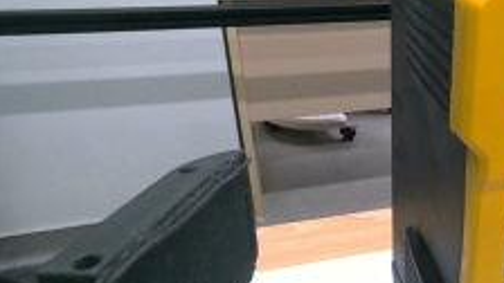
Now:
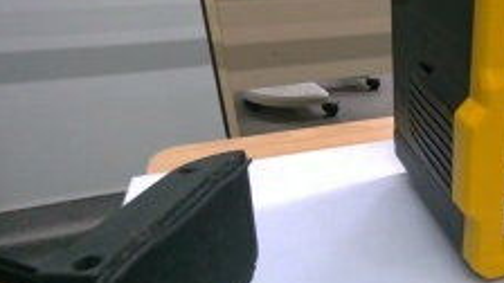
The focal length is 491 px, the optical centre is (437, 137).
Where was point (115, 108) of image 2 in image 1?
[136, 138]
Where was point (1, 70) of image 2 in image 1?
[30, 100]
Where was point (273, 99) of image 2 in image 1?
[291, 122]
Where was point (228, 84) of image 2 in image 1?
[246, 115]
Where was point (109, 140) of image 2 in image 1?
[129, 167]
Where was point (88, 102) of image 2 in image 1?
[111, 131]
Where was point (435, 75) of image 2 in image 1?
[427, 254]
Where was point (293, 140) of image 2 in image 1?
[296, 236]
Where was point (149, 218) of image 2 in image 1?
on the gripper
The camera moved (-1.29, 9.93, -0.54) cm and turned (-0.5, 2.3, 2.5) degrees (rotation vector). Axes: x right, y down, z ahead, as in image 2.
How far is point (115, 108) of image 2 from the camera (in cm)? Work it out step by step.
Same point in image 1: (136, 138)
Lens distortion: small
Corrected for the turn = (136, 138) rotated by (0.5, -2.3, -2.5) degrees = (108, 148)
Shift in y = 148 - 108 = 40 px
Pixels from centre = 148 - 137 = 11 px
Depth = (focal length * move down - pixels from centre * move ahead) / shift = (491 * 9.93 - 11 * (-0.54)) / 40 = (4875.63 - (-5.94)) / 40 = 4881.57 / 40 = 122.0 cm
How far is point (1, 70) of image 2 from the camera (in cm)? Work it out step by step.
Same point in image 1: (30, 100)
Lens distortion: too large to triangulate
Estimated depth ≈ 111.5 cm
